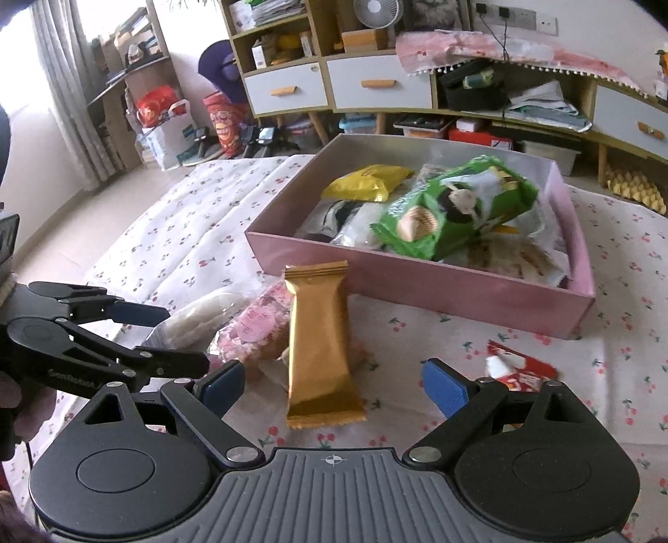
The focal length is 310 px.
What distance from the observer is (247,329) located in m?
0.193

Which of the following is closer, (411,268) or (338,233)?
(411,268)

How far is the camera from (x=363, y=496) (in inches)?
1.77

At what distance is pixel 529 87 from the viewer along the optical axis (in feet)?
2.389

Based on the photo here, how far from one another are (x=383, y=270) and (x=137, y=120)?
6.577 ft

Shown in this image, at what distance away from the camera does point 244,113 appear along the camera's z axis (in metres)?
1.270

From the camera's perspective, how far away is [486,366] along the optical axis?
0.572 feet

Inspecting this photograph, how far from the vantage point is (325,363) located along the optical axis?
0.537 feet

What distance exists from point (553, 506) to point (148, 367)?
17.9 centimetres

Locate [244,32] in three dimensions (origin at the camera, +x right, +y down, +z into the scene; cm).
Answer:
(-35.7, -100.7, 88.1)

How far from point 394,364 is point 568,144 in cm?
106.1

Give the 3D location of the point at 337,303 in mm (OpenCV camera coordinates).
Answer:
(2, 9, 184)

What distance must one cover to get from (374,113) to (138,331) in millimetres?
1088

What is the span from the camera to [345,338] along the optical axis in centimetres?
17.3

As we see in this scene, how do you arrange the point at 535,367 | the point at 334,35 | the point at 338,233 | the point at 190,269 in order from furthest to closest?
1. the point at 334,35
2. the point at 190,269
3. the point at 338,233
4. the point at 535,367

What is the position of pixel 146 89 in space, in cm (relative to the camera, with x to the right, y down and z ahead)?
(-114.7, -121.4, 135.0)

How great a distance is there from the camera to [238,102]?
1190mm

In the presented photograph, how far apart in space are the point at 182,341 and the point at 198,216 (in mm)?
219

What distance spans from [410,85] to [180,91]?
4.868 ft

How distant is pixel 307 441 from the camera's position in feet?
0.535

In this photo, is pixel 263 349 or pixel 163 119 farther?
pixel 163 119

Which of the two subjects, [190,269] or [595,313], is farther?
[190,269]

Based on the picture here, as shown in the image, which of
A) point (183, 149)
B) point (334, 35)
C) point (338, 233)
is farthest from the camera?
point (183, 149)
